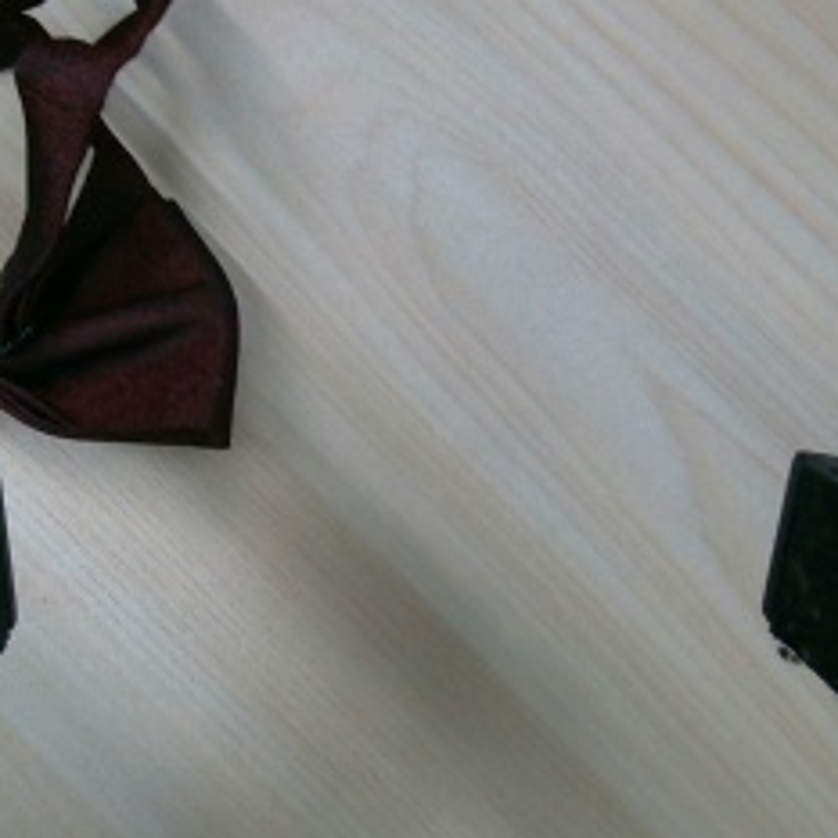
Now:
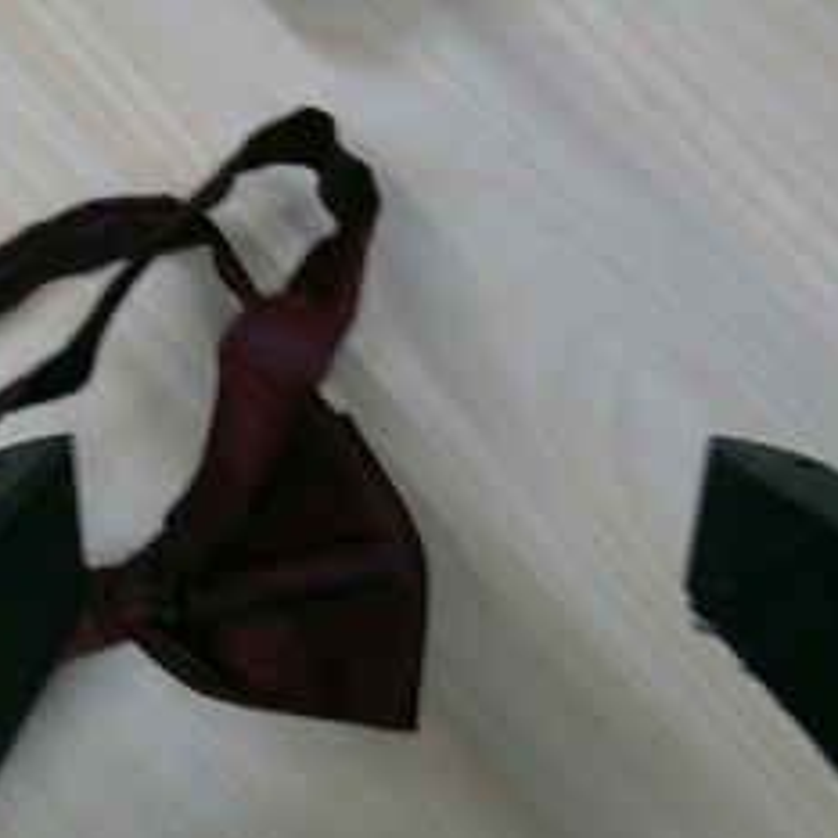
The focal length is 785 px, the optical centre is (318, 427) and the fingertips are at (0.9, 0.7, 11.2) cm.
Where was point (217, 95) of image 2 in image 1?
out of view
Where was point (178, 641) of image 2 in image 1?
[16, 383]
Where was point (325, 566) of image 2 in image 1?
[144, 312]
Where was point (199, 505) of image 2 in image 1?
[23, 247]
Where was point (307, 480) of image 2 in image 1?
[129, 242]
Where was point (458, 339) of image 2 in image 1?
[272, 137]
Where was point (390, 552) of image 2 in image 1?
[202, 297]
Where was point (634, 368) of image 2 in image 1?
[428, 155]
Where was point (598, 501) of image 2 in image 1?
[400, 270]
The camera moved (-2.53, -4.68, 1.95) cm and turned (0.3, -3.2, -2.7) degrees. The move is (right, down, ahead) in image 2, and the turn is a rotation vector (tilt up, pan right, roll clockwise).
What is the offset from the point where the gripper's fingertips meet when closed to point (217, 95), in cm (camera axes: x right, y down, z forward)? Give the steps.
Match in image 1: out of view, so can't triangulate
Depth ≈ 16.1 cm
Right of the camera = (x − centre x) × depth ÷ focal length = (217 − 318) × 16.1 ÷ 785 = -2.1 cm
Down from the camera = (y − centre y) × depth ÷ focal length = (95 − 427) × 16.1 ÷ 785 = -6.8 cm
From the fingertips = (right, down, depth) − fingertips = (-2.1, -6.8, 16.1) − (0.9, 0.7, 11.2) = (-3.0, -7.5, 4.9) cm
Would the fingertips close on that exact spot? no
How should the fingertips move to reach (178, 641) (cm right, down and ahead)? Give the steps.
Match in image 1: (16, 383)
Lens distortion: small
Corrected for the turn = (16, 383) rotated by (-0.3, 3.2, 2.7) degrees = (68, 375)
Parallax in y = 375 − 641 = -266 px
Pixels from centre = 375 − 427 = -52 px
Depth = (focal length × move down − pixels from centre × move ahead) ÷ parallax = (785 × (-4.68) − (-52) × 1.95) ÷ (-266) = (-3673.8 − (-101.4)) ÷ (-266) = -3572.4 ÷ (-266) = 13.4 cm
Right of the camera = (x − centre x) × depth ÷ focal length = (178 − 318) × 13.4 ÷ 785 = -2.4 cm
Down from the camera = (y − centre y) × depth ÷ focal length = (641 − 427) × 13.4 ÷ 785 = 3.7 cm
From the fingertips = (right, down, depth) − fingertips = (-2.4, 3.7, 13.4) − (0.9, 0.7, 11.2) = (-3.3, 3.0, 2.2) cm
Would the fingertips close on that exact spot? no
